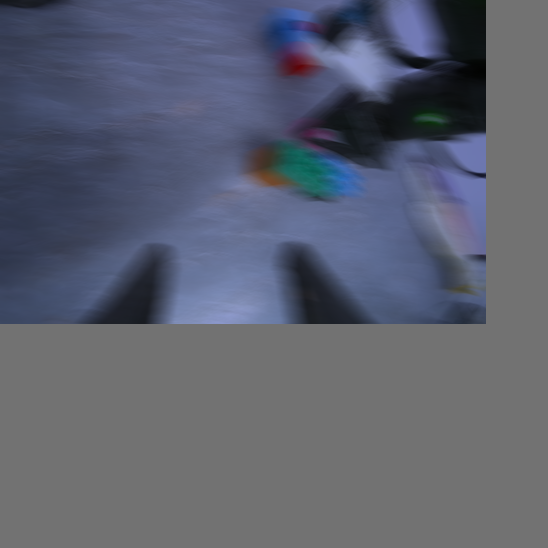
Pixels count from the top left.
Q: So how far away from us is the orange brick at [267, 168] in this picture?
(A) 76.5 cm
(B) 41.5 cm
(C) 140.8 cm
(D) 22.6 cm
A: D
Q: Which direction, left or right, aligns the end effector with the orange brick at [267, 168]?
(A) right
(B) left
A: A
